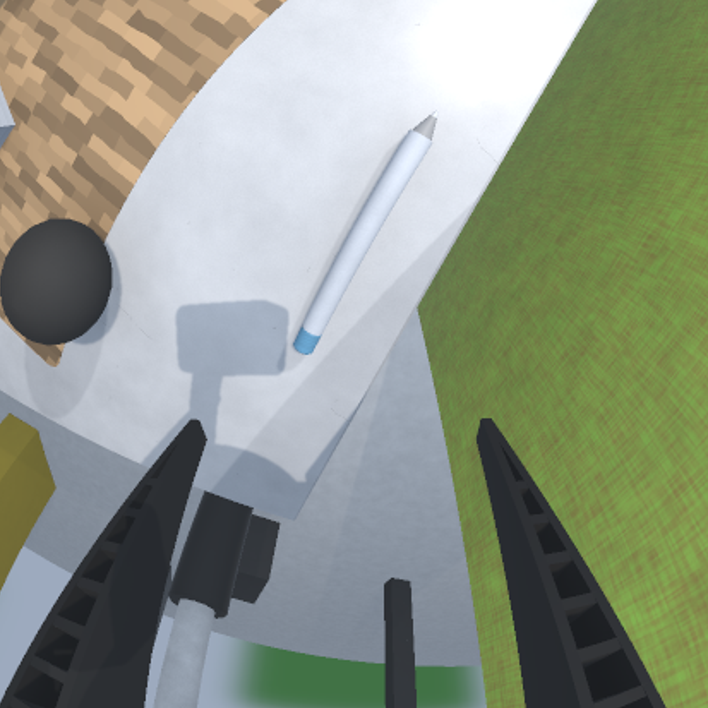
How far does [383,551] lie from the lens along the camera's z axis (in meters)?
1.836

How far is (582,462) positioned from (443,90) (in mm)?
278

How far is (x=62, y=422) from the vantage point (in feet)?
0.830

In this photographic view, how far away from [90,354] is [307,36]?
9.11 inches

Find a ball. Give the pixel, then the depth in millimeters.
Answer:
(55, 282), 128 millimeters

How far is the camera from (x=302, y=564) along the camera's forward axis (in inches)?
77.73

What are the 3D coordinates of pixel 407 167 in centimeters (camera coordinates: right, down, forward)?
(2.1, -8.0, 14.3)

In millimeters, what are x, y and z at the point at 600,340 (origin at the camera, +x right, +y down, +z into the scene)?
(220, -16, 281)

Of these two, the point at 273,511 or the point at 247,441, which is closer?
the point at 247,441

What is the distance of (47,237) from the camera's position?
126 mm

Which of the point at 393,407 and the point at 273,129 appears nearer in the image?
the point at 273,129

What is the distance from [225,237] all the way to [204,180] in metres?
0.031

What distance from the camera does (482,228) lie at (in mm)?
668

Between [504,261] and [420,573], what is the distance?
2091 mm

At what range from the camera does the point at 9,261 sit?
11.8cm

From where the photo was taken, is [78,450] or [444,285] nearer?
[444,285]

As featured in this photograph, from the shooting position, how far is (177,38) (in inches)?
4.70

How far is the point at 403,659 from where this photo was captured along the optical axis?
1555mm

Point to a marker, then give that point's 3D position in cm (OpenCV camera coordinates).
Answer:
(366, 232), at (0.5, -5.4, 15.9)
